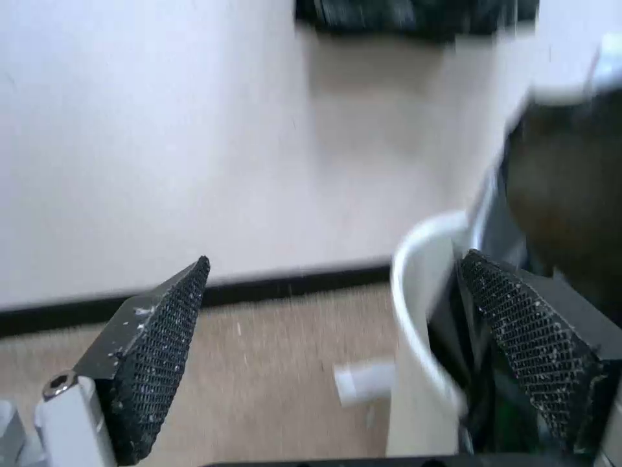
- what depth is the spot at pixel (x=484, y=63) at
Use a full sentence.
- The spot at pixel (x=484, y=63) appears at a camera distance of 58.5 cm.
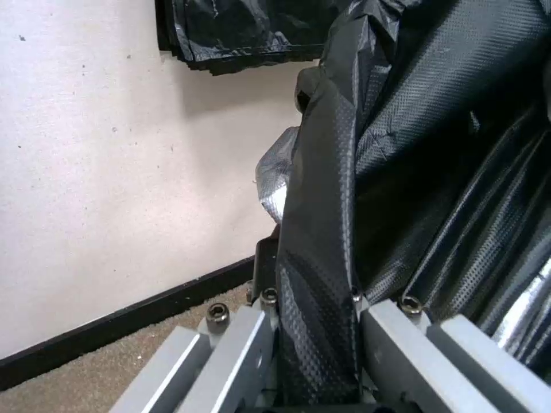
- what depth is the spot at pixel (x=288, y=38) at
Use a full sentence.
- The spot at pixel (x=288, y=38) appears at a camera distance of 38.1 cm.
